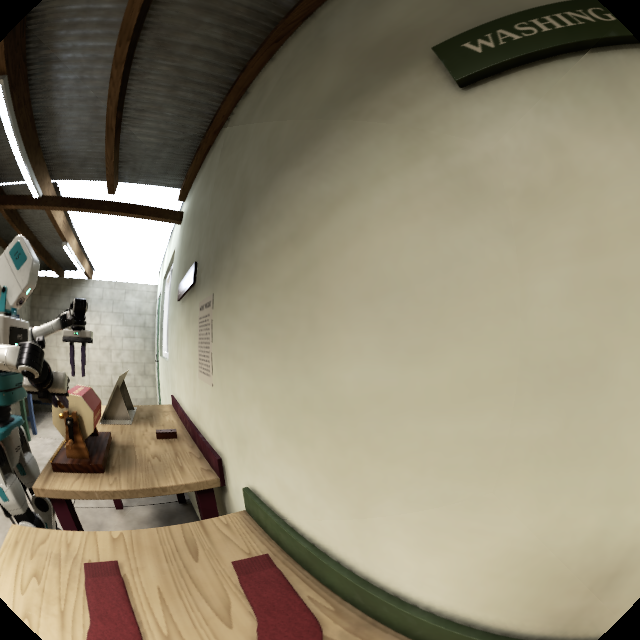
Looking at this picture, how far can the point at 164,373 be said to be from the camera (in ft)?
7.222

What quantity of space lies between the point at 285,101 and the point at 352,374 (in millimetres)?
699

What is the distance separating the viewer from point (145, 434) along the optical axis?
0.923m

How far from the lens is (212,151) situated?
4.015 ft

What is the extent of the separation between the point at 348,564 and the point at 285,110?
0.954 meters

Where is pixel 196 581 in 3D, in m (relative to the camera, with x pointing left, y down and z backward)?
(0.215, 0.455, -0.236)

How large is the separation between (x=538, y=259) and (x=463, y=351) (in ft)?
0.333

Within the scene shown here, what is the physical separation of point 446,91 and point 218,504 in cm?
129.9

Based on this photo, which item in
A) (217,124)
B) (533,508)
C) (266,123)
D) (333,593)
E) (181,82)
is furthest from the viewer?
(217,124)

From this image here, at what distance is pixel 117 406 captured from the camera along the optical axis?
1.038m

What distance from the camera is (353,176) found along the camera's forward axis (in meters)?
0.307

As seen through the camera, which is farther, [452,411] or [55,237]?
[55,237]

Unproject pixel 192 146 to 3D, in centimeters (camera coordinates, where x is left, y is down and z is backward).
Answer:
(90.4, -123.1, -136.0)

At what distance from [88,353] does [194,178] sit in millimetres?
3720

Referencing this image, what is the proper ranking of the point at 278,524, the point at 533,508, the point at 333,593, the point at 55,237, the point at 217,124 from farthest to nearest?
the point at 55,237
the point at 217,124
the point at 278,524
the point at 333,593
the point at 533,508

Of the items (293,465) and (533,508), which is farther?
(293,465)

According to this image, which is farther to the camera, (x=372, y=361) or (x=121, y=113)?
(x=121, y=113)

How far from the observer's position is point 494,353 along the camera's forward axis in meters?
0.172

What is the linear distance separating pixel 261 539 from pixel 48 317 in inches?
197.72

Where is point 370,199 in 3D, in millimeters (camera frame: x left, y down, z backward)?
(-62, -147, -284)

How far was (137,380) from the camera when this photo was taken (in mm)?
3608

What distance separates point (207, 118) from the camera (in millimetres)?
1135

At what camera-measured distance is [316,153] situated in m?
0.377
